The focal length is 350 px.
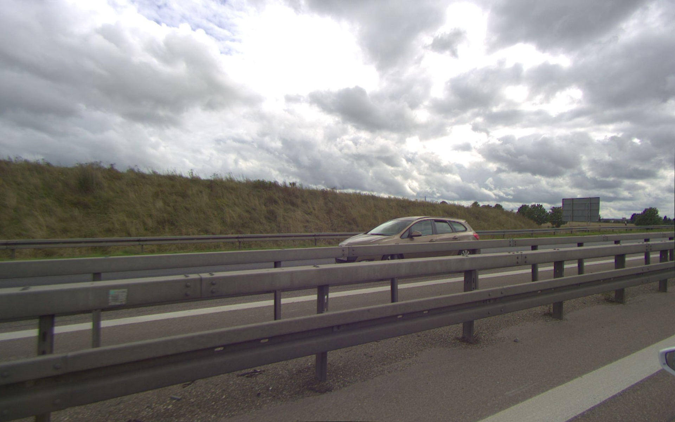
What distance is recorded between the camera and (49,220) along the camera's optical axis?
19761mm

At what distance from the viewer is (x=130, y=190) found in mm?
24702

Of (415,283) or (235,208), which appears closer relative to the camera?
(415,283)

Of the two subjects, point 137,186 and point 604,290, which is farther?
point 137,186

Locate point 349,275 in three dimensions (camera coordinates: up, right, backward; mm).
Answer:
(-556, 90, -3227)

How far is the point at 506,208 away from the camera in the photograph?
5606 centimetres

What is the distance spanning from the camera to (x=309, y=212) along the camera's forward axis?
31.0 metres

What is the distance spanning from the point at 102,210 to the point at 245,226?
9037 millimetres

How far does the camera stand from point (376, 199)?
3880cm

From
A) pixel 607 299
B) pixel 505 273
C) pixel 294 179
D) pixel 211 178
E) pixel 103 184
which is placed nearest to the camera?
pixel 607 299

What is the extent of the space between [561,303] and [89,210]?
2487 centimetres

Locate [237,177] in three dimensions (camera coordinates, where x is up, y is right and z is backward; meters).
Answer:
(3.14, -9.33, -31.50)

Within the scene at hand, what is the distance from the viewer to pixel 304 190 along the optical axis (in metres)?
34.0

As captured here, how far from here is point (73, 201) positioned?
21503 millimetres

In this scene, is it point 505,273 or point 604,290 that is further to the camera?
point 505,273

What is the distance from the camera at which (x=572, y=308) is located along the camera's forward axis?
5549mm

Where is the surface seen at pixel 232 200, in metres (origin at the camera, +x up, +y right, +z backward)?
(1.02, -8.80, -28.28)

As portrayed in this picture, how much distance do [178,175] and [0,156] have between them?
10647mm

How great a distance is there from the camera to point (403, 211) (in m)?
38.9

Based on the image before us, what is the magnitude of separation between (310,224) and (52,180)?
58.7ft

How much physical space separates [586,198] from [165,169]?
45.8m

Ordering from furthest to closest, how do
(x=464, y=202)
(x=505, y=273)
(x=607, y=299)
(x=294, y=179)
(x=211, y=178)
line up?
1. (x=464, y=202)
2. (x=294, y=179)
3. (x=211, y=178)
4. (x=505, y=273)
5. (x=607, y=299)

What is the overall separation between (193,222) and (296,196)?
407 inches
